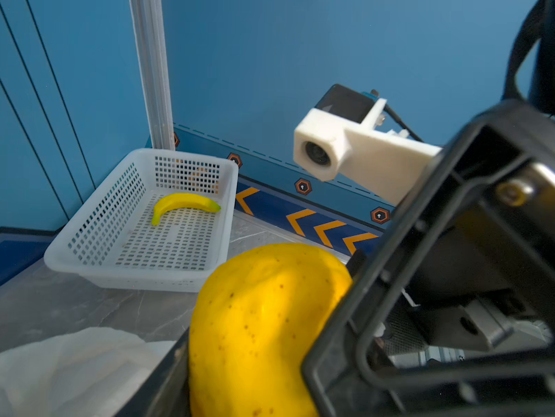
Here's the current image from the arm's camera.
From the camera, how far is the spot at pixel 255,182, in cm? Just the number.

64.0

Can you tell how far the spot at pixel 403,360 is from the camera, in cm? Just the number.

13.7

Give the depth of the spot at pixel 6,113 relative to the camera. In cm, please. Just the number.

35.3

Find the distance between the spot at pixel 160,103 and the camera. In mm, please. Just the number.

585

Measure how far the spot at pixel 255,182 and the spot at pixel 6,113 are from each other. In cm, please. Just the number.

46.1

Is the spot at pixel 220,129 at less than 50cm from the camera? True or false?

false

